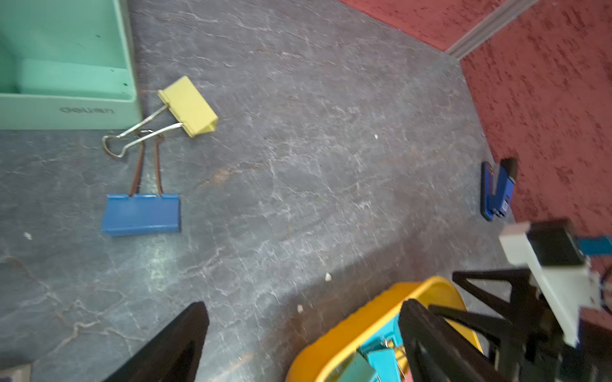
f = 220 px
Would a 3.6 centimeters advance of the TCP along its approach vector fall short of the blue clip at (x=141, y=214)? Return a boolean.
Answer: true
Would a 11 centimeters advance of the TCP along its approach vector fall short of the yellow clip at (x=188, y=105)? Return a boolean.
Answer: true
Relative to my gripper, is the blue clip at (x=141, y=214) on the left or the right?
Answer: left
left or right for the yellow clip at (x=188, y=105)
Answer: left
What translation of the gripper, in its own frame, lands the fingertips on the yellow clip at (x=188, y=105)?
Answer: left by 11.8 centimeters; up by 6.0 centimeters; forward by 17.0 centimeters
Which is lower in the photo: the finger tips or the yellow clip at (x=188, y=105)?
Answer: the finger tips
